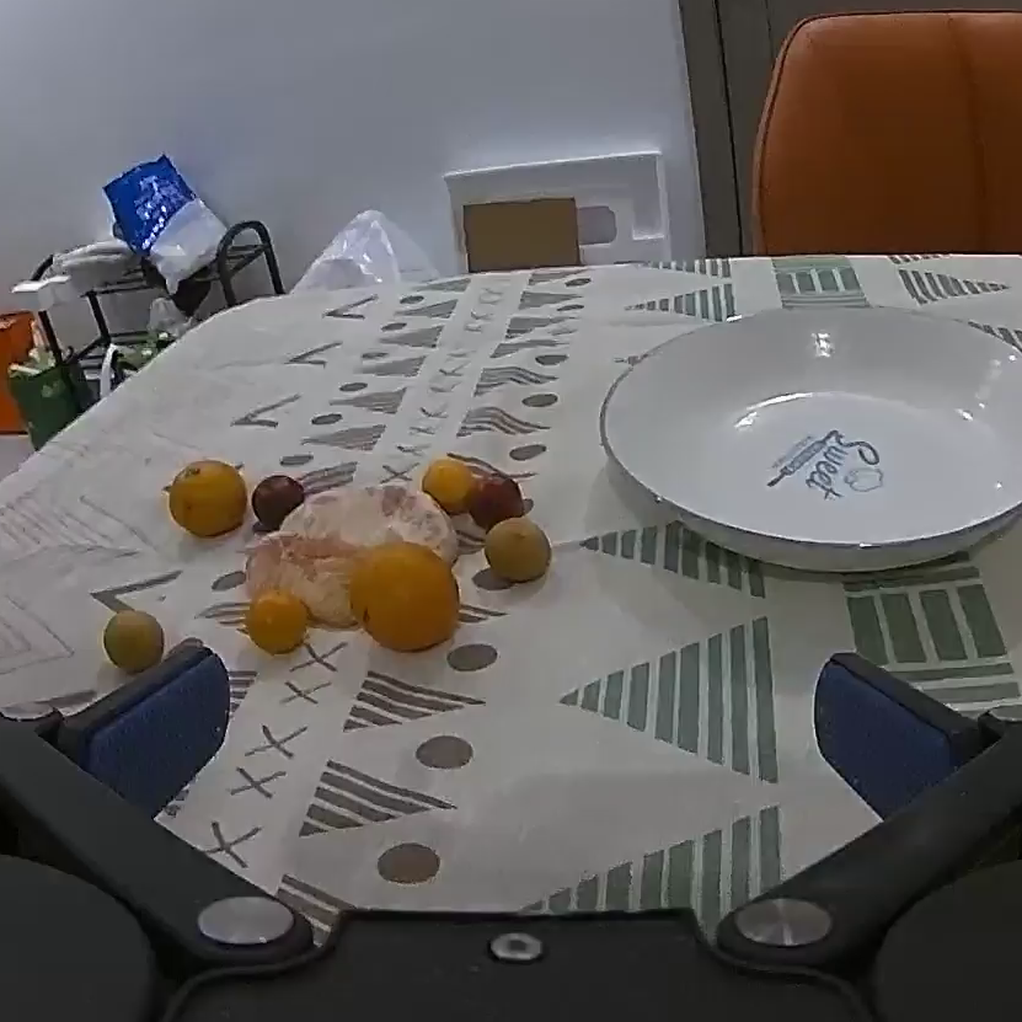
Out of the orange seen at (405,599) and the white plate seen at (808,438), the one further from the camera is the white plate.
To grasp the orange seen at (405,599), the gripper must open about 41 millimeters.
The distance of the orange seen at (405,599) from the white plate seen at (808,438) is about 207 millimeters.
